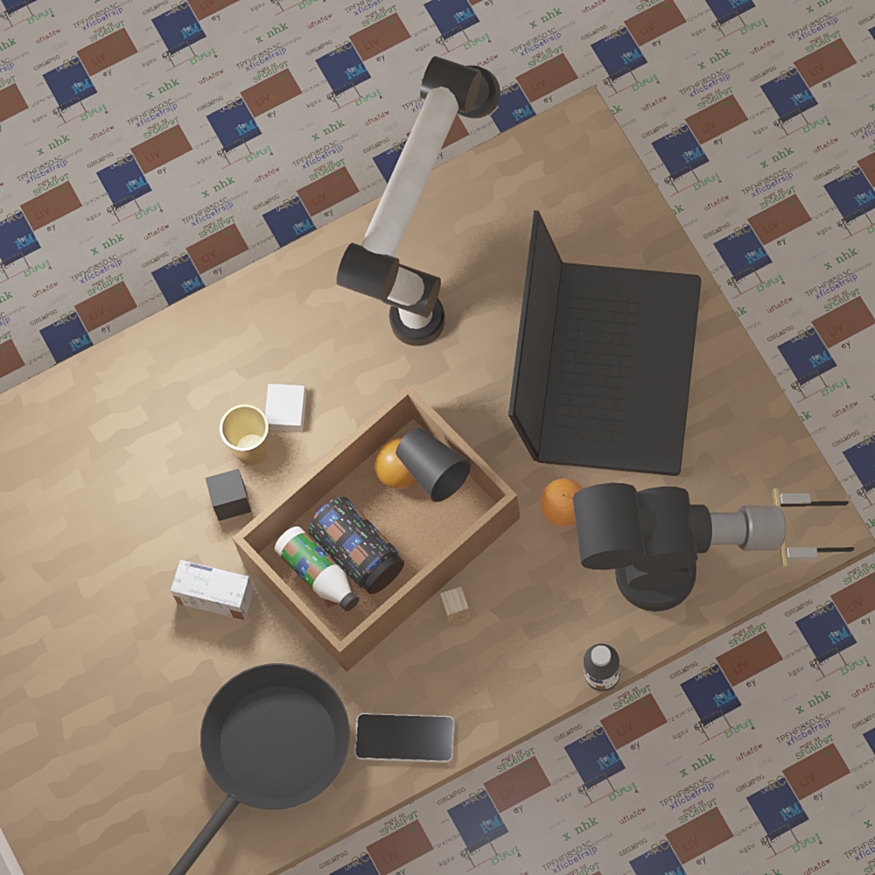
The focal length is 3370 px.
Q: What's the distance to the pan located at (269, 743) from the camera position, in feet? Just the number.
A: 17.7
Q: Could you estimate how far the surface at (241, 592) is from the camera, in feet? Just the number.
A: 17.7
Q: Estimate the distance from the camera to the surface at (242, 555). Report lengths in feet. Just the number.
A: 17.8
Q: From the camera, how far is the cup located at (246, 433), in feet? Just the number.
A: 18.2
